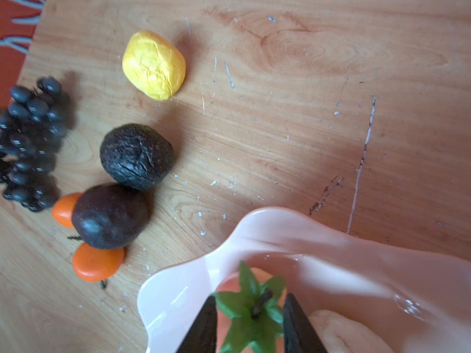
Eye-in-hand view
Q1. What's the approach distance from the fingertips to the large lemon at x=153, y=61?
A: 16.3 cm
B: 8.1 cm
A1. A

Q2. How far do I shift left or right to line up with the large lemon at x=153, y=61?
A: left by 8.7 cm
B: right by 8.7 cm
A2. A

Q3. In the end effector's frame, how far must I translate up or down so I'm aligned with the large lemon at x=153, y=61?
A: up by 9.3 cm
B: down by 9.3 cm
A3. A

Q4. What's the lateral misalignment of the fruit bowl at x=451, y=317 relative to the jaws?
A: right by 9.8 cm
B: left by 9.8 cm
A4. A

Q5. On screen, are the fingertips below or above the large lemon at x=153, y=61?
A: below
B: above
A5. A

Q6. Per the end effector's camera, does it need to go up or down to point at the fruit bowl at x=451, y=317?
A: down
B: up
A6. A

